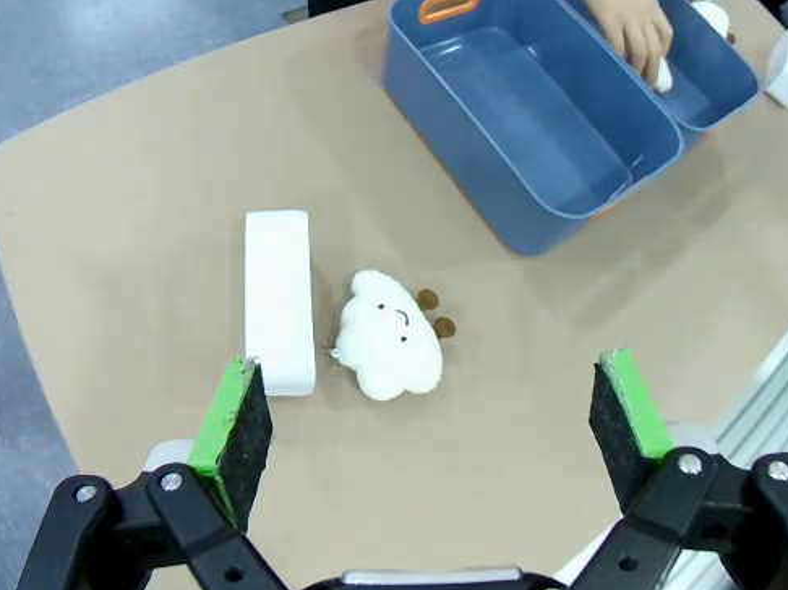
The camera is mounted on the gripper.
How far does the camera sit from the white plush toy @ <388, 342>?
about 0.436 m
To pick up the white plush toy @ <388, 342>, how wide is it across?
about 0.092 m
